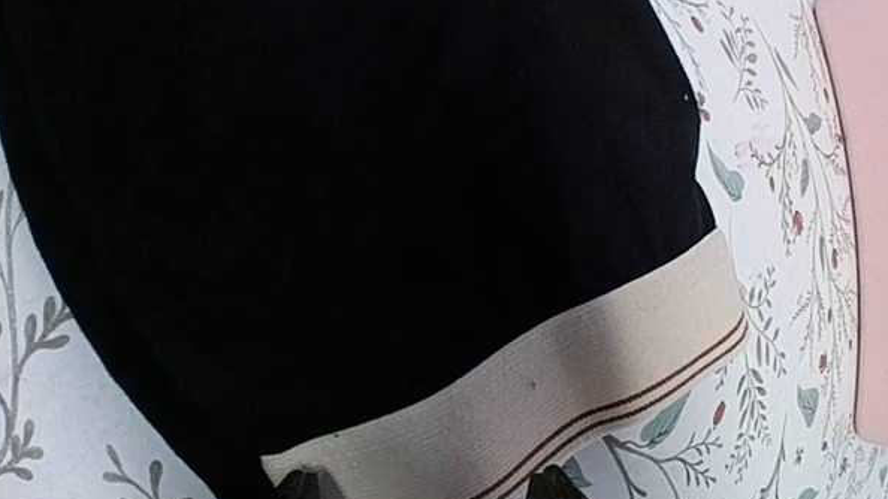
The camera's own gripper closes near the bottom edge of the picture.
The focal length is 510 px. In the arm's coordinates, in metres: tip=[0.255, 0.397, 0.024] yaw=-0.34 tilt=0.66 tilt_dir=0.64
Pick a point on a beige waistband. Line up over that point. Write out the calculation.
Beige waistband: at (422, 472)
Where the gripper would land: (421, 489)
Gap right in the picture ≈ 0.001 m
Gap up in the picture ≈ 0.003 m
Picture right, in the arm's axes = (cos(yaw), sin(yaw)) = (cos(-0.34), sin(-0.34)) = (0.943, -0.333)
Picture up, in the arm's axes = (-sin(yaw), cos(yaw)) = (0.333, 0.943)
Move = gap right · picture right + gap up · picture up = 0.001 · (0.943, -0.333) + 0.003 · (0.333, 0.943) = (0.002, 0.002) m
Target = tip + move = (0.255, 0.397) + (0.002, 0.002) = (0.257, 0.399) m
Length of the move = √(0.002² + 0.002²) = 0.003 m
Already lined up (within 0.02 m)? 0.003 < 0.02, so yes
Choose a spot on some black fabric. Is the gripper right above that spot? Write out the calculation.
Black fabric: at (335, 129)
Where the gripper would land: (421, 489)
Gap right in the picture ≈ -0.014 m
Gap up in the picture ≈ 0.073 m
Picture right, in the arm's axes = (cos(yaw), sin(yaw)) = (cos(-0.34), sin(-0.34)) = (0.943, -0.333)
Picture up, in the arm's axes = (-sin(yaw), cos(yaw)) = (0.333, 0.943)
Move = gap right · picture right + gap up · picture up = -0.014 · (0.943, -0.333) + 0.073 · (0.333, 0.943) = (0.011, 0.074) m
Target = tip + move = (0.255, 0.397) + (0.011, 0.074) = (0.266, 0.471) m
Length of the move = √(0.011² + 0.074²) = 0.075 m
Lined up (within 0.02 m)? 0.075 ≥ 0.02, so no
